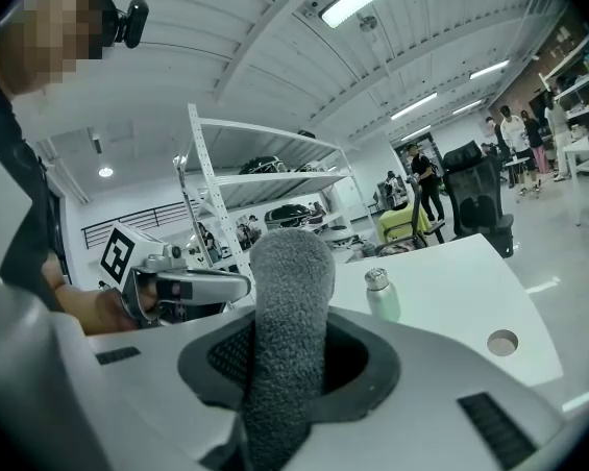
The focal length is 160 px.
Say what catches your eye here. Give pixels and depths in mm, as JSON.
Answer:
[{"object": "grey cloth", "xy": [289, 303], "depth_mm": 68}]

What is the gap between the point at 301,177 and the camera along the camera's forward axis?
4.032 feet

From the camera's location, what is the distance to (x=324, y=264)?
0.08 m

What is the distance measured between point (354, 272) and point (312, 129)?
3204 millimetres

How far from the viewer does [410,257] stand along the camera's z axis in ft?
1.93

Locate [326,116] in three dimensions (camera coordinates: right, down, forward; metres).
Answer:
(0.626, -2.256, 2.504)

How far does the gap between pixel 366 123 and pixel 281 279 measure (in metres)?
5.16

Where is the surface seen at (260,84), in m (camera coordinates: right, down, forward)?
(-0.450, -1.992, 1.552)

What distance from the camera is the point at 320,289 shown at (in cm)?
7.4

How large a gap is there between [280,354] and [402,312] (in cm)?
43.2

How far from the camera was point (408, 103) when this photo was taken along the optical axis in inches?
112.85

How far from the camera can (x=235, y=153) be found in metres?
1.27

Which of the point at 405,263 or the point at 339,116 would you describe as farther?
the point at 339,116

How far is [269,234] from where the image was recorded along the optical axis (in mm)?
92

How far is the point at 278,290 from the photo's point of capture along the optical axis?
7.1 centimetres

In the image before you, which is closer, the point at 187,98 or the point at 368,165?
the point at 187,98

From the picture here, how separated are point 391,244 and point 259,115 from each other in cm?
262.8
